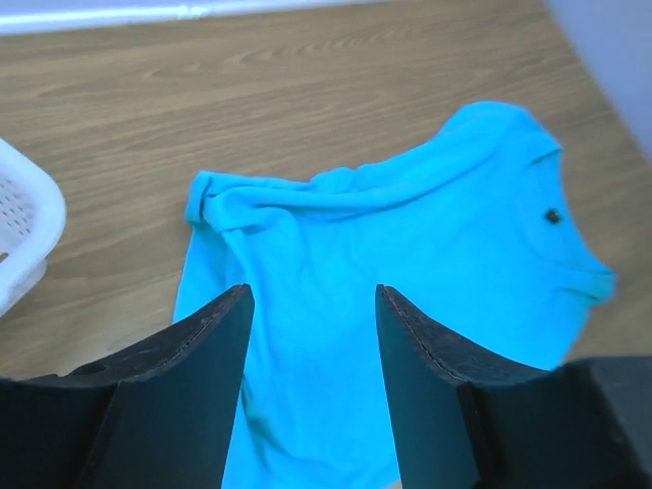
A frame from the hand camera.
Operator: The point at 448,161 is how far from the point at 297,285, in centimeters?
Robot: 21.8 centimeters.
Operator: Are the camera and the point at 297,285 more than 68 centimeters apart? Return a boolean.
Robot: False
Operator: Camera distance of the point at 448,161, in centimeters?
Robot: 42.3 centimeters.
